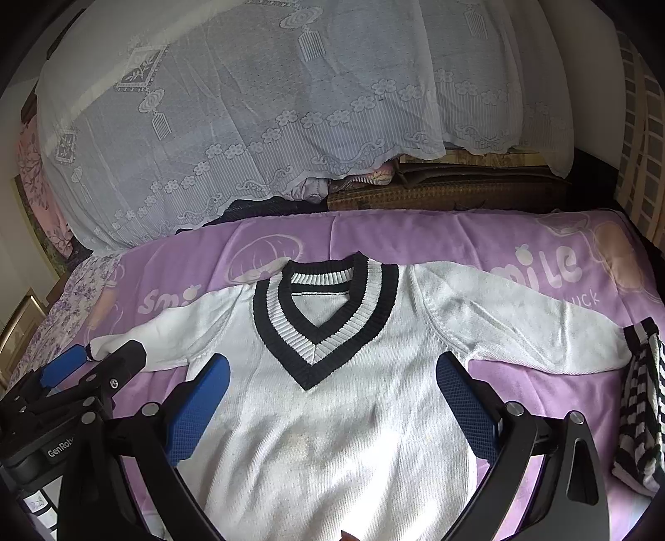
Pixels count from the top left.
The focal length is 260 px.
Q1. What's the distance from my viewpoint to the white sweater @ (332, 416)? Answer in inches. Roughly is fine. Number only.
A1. 9

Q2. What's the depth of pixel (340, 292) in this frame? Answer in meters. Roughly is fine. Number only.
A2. 0.38

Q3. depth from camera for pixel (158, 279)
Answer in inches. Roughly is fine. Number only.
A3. 19

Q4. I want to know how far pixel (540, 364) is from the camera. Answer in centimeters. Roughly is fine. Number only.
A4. 22

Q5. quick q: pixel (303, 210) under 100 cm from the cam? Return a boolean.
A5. True

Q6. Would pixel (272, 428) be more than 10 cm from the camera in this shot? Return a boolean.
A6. True

